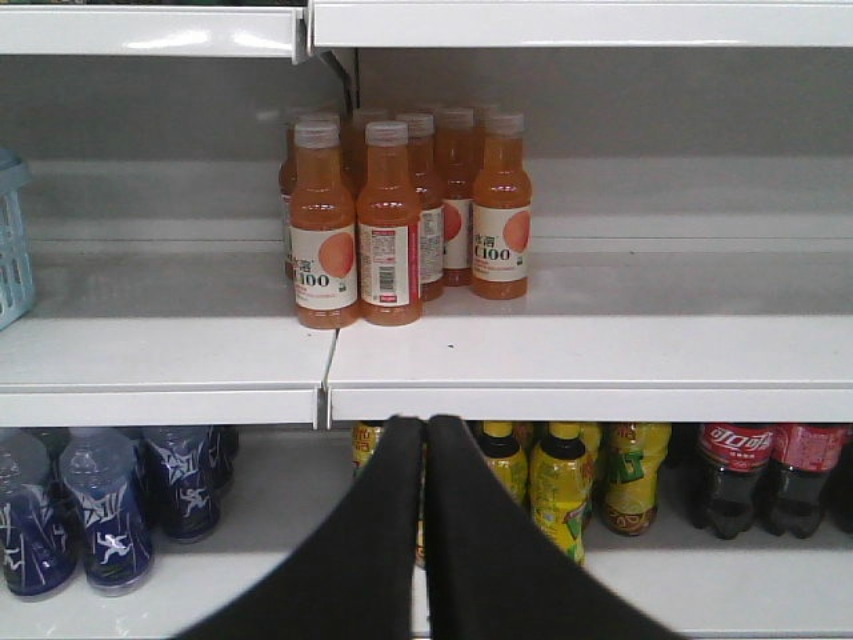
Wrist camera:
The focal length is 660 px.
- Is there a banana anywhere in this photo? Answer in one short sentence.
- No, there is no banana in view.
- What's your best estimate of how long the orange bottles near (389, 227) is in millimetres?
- About 200 millimetres
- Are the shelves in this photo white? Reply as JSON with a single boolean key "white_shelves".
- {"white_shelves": true}
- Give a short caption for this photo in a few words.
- Robot gripper facing shelves of bottled drinks
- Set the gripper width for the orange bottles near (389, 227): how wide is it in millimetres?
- About 58 millimetres
